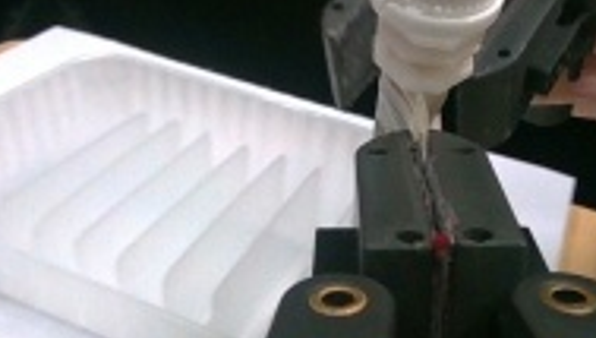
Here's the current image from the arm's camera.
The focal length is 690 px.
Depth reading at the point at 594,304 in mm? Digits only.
66
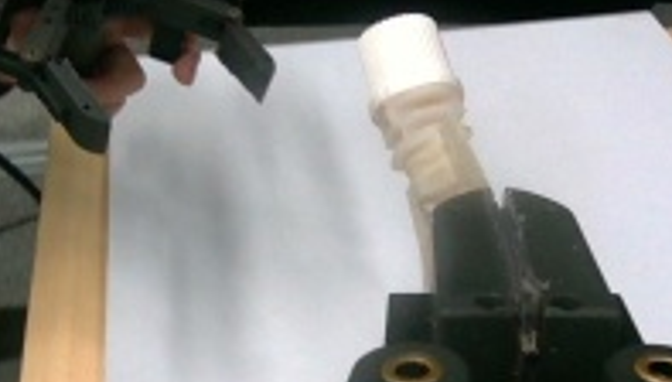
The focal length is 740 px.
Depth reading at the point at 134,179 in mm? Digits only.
547
